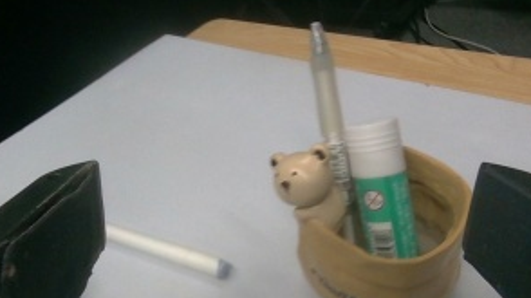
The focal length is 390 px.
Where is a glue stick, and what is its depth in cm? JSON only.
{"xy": [372, 139], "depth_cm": 18.1}
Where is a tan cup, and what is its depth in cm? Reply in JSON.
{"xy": [391, 293], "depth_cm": 17.0}
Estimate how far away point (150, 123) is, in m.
0.422
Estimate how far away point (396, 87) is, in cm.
36.0
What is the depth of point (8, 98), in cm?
74.7
